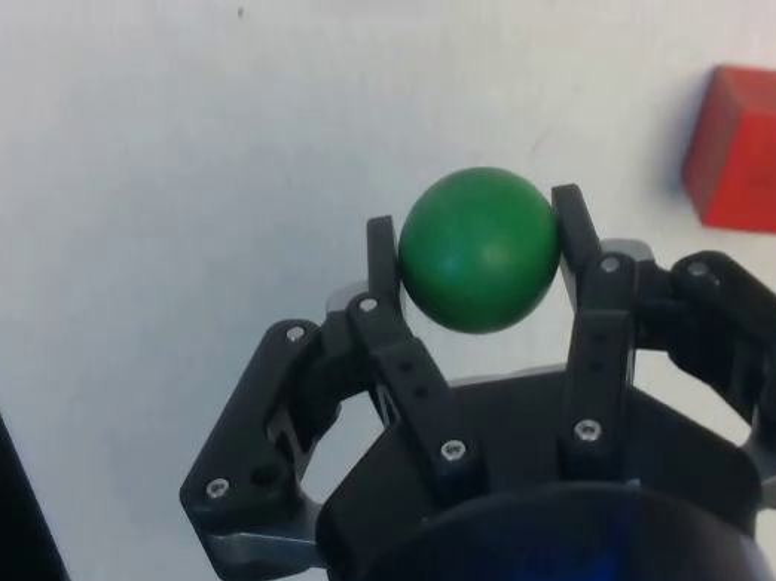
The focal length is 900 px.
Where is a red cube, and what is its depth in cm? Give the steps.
Location: (766, 152)
Opposite edges: (756, 233), (774, 70)
Apparent span = √((774 − 756)² + (233 − 70)²) = 164 px
Real span ≈ 6.7 cm
Depth = focal length × real span ÷ apparent span = 900 × 6.7 ÷ 164 = 36.8 cm
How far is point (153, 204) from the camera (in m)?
0.437
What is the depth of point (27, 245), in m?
0.458
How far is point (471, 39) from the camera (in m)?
0.377
